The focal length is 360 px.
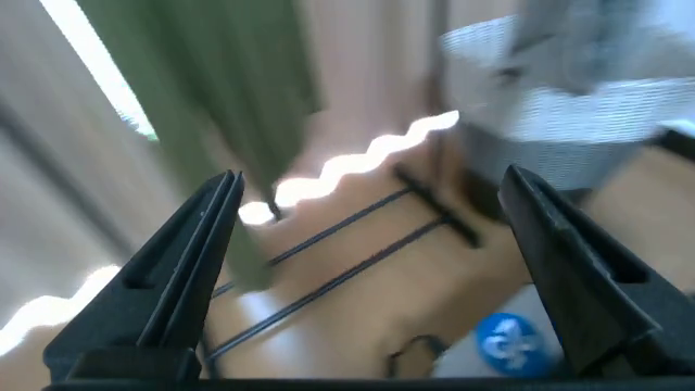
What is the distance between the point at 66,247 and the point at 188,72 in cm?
76.8

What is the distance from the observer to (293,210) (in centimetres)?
110.3

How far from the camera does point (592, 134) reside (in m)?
0.709

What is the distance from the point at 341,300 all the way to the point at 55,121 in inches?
28.73

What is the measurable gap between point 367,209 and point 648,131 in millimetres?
662

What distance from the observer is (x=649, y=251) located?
0.880m

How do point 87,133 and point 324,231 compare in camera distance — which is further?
point 324,231

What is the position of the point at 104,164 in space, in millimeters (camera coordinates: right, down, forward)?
(-556, -68, 836)

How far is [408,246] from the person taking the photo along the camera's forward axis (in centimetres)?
95.7

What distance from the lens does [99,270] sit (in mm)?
982

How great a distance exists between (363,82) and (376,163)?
28.0cm

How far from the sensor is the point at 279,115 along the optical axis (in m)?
0.612

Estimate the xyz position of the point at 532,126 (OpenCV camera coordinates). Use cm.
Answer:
(39.2, -13.8, 73.0)

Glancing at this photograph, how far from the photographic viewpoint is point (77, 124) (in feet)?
2.484

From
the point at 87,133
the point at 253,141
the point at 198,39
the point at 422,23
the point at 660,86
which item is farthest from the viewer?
the point at 422,23

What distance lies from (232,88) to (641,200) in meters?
1.140

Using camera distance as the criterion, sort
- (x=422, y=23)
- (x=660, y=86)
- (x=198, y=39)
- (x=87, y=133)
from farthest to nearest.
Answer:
1. (x=422, y=23)
2. (x=87, y=133)
3. (x=660, y=86)
4. (x=198, y=39)

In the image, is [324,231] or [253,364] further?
[324,231]

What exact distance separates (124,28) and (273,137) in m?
0.311

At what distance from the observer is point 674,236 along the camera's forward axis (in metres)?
0.904

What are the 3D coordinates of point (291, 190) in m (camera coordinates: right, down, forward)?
(-0.162, -0.010, 1.152)

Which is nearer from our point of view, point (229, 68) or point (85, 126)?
point (229, 68)

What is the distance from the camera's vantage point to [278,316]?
86.5 centimetres
